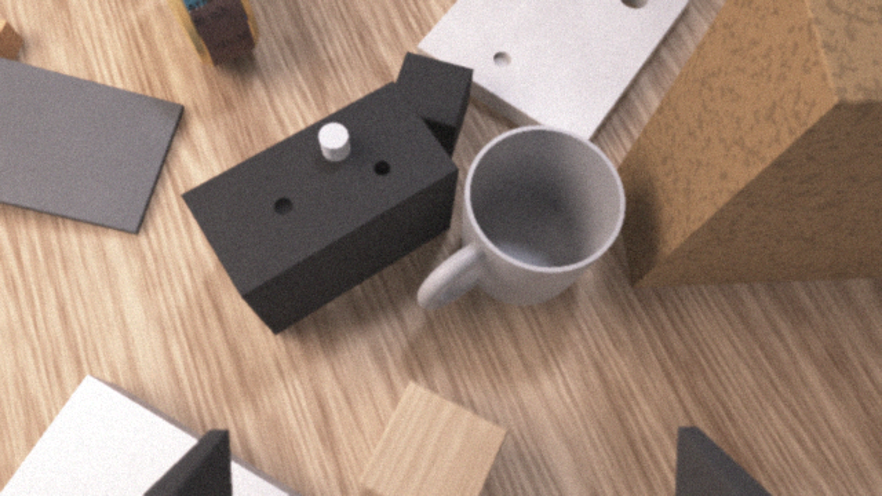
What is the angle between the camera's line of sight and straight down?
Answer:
20 degrees
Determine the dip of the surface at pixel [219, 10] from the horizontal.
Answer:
66 degrees
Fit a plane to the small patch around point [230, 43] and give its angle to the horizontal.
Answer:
83 degrees
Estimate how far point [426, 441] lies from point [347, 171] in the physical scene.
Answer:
12 cm
